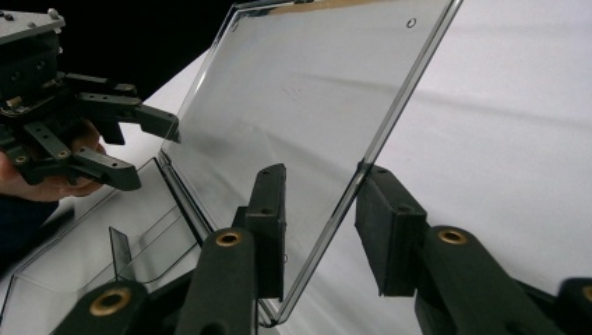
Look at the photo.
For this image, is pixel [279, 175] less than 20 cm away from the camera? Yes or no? yes
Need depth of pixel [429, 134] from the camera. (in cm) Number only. 18.2
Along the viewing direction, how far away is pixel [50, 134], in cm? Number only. 20.7
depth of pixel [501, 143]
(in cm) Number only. 15.6
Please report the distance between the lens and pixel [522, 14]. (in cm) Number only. 21.7
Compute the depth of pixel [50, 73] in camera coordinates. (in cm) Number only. 24.0
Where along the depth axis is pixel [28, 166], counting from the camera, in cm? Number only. 19.4
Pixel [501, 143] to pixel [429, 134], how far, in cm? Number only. 3.8
